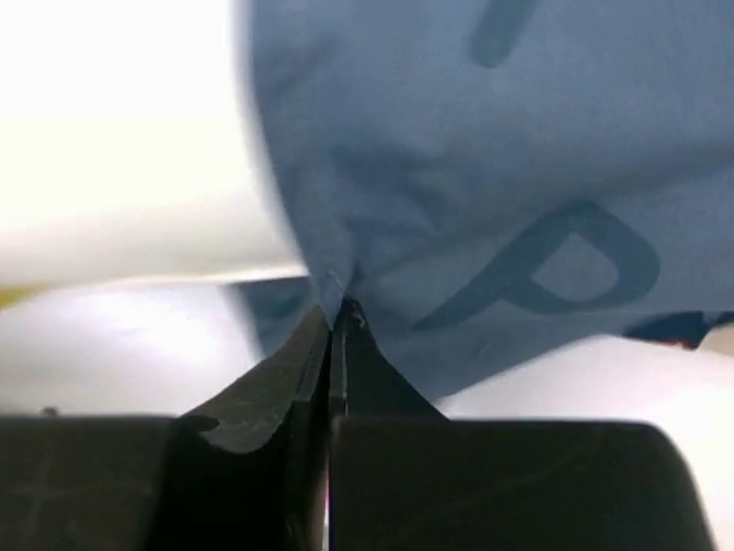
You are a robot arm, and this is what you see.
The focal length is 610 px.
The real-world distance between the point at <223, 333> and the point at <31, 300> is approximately 3.6 inches.
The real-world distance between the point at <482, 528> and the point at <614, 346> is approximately 10.7 inches.
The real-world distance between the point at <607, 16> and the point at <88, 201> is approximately 8.8 inches.
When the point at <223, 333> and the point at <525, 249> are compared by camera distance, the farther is the point at <223, 333>.
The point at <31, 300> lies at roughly 11.0 inches from the camera.
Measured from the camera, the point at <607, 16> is 8.0 inches away.
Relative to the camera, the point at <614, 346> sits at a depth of 11.0 inches.
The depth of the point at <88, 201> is 10.4 inches.
